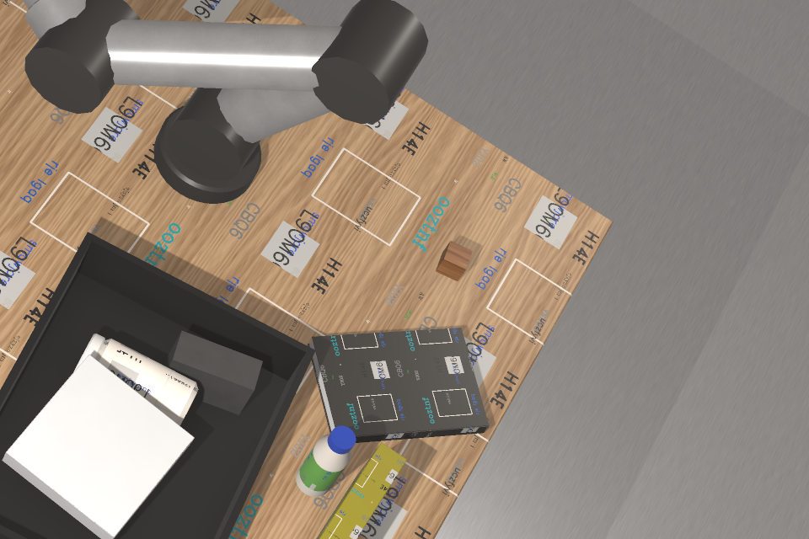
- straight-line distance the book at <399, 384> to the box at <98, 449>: 0.42 m
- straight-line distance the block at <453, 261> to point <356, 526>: 0.45 m
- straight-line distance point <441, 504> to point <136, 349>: 0.40 m
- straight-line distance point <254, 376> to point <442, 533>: 1.02 m
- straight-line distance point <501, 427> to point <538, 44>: 0.77 m
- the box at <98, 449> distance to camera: 2.95 m
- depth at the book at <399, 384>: 3.20 m
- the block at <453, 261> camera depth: 3.30 m
